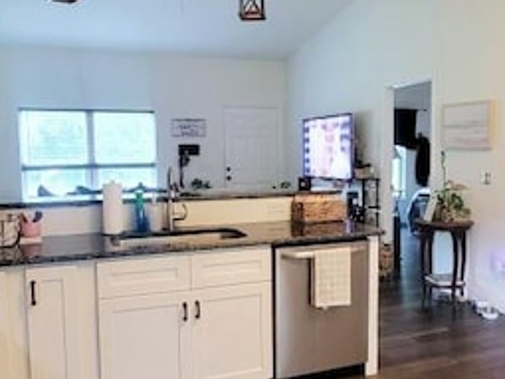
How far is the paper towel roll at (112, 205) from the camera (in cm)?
328.8
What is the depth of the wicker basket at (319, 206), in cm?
375.7
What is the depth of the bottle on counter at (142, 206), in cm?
341.8
